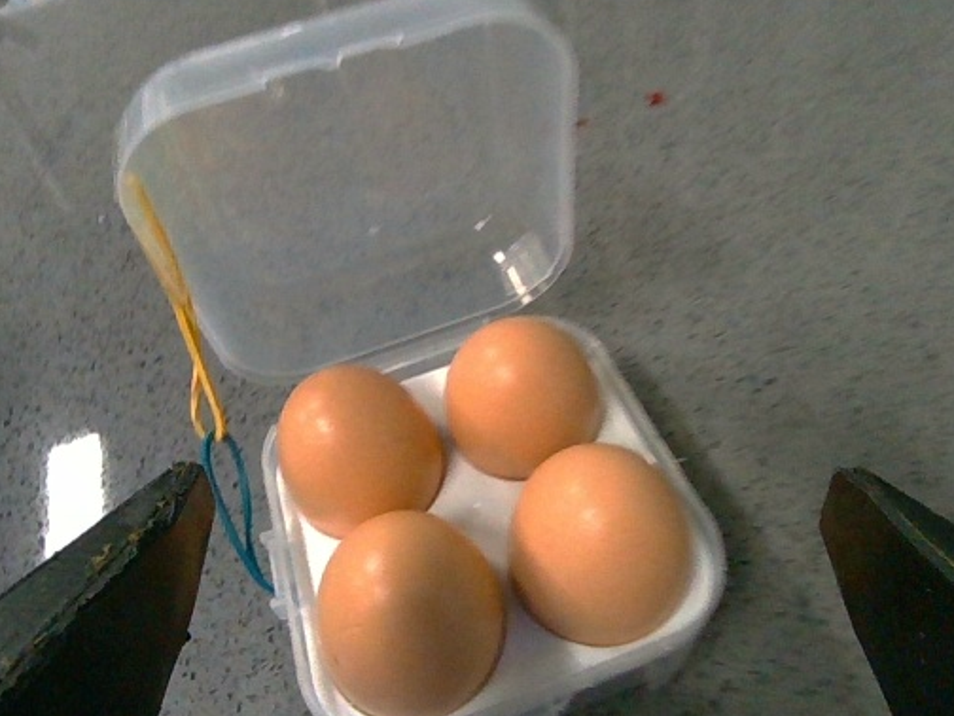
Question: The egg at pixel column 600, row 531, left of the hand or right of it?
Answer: Right.

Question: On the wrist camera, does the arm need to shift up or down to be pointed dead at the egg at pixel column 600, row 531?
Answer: Down.

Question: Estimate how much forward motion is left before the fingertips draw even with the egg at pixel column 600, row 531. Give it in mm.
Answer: Roughly 37 millimetres.

